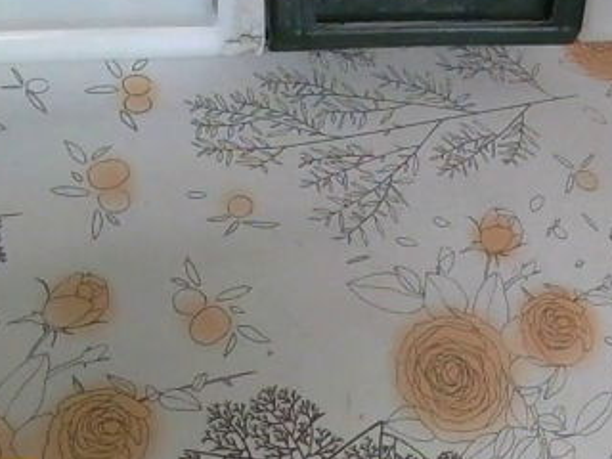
Tell me how far into the scene the surface at column 421, row 121 sits, measured from the camera.
Options: 13.1 cm | 27.9 cm

27.9 cm

What's the camera depth reading for the surface at column 414, row 16?
Options: 52.9 cm | 12.6 cm | 25.8 cm

25.8 cm

distance from camera to the surface at column 247, row 301?
Options: 72.5 cm | 23.8 cm | 41.5 cm

23.8 cm

How far are the surface at column 414, row 16 and the surface at column 247, row 301 from each other?
Options: 11.4 cm | 4.1 cm | 19.0 cm | 6.8 cm

11.4 cm

distance from the surface at column 421, row 121 to the surface at column 538, row 261?
Options: 6.9 cm | 14.3 cm

6.9 cm

What depth would a depth sensor at the camera report for the surface at column 127, row 393?
Options: 22.0 cm | 15.7 cm

22.0 cm

Camera-to-surface at column 538, row 261 range?
Options: 10.7 cm | 25.8 cm | 16.6 cm | 6.9 cm

25.8 cm

